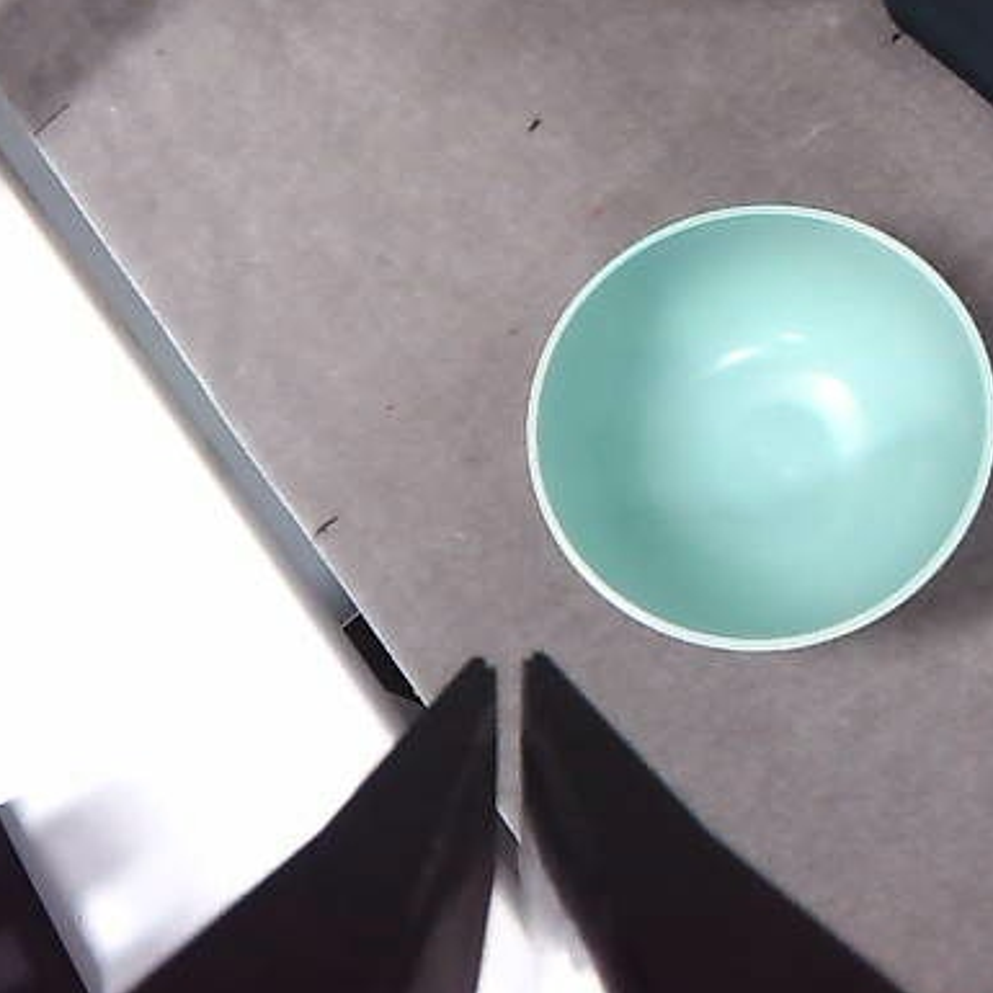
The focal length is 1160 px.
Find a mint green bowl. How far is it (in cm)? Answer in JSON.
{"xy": [767, 406], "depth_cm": 35.4}
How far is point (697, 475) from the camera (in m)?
0.355
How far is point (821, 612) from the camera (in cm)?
31.4
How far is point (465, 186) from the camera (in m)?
0.413
